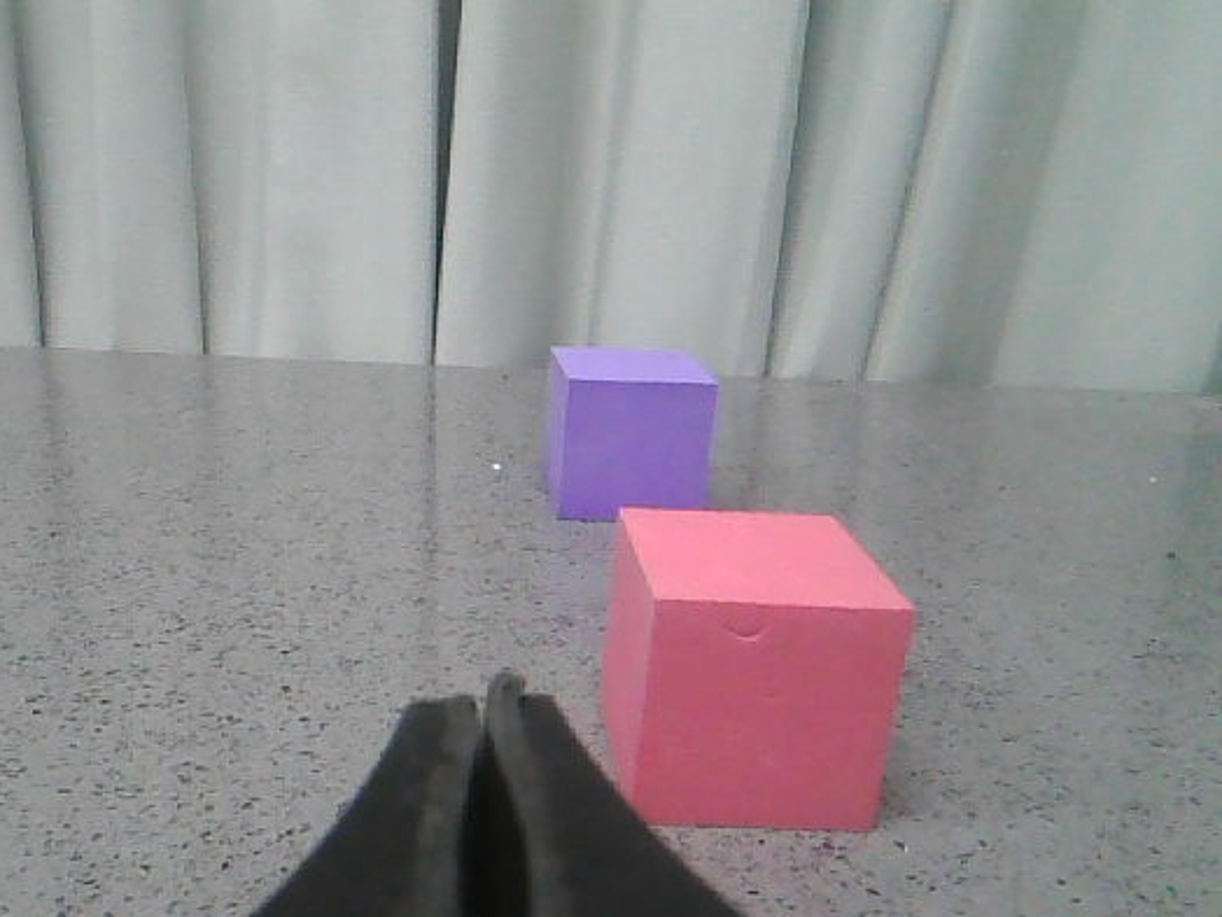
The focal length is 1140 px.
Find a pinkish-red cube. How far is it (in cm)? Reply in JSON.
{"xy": [759, 635], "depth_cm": 26.0}
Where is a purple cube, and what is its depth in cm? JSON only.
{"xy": [628, 409], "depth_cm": 45.6}
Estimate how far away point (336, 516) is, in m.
0.463
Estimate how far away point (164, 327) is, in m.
0.706
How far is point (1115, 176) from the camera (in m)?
0.698
